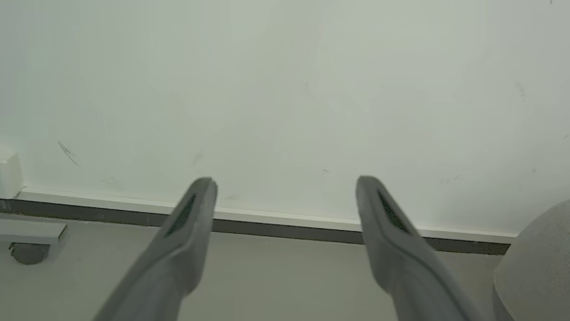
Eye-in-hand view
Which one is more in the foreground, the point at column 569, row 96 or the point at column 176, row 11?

the point at column 176, row 11

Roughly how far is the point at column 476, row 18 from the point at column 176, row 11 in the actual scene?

approximately 530 mm

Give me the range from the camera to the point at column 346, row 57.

approximately 643 mm

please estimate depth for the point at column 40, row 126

approximately 667 mm

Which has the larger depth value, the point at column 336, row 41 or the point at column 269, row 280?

the point at column 269, row 280

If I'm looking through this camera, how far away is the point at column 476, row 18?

approximately 622 mm

